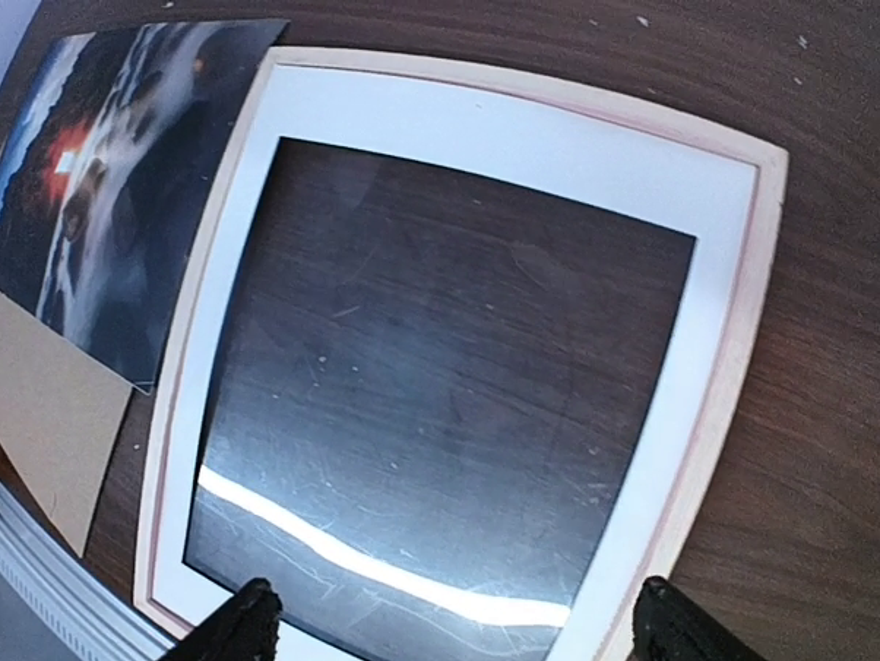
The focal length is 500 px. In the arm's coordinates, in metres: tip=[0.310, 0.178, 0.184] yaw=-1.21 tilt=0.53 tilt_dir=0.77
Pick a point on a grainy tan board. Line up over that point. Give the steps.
Grainy tan board: at (53, 405)
Going straight down, the gripper lands at: (528, 471)
Error right in the image ≈ -0.407 m
Error up in the image ≈ 0.025 m
Image right, in the arm's axes = (cos(yaw), sin(yaw)) = (cos(-1.21), sin(-1.21)) = (0.353, -0.936)
Image up, in the arm's axes = (-sin(yaw), cos(yaw)) = (0.936, 0.353)
Move = error right × image right + error up × image up = -0.407 × (0.353, -0.936) + 0.025 × (0.936, 0.353) = (-0.120, 0.390) m
New position = tip + move = (0.310, 0.178) + (-0.120, 0.390) = (0.190, 0.568) m
Distance to move = √((-0.120)² + 0.390²) = 0.408 m
Lined up to begin with (within 0.02 m)? 0.408 ≥ 0.02, so no
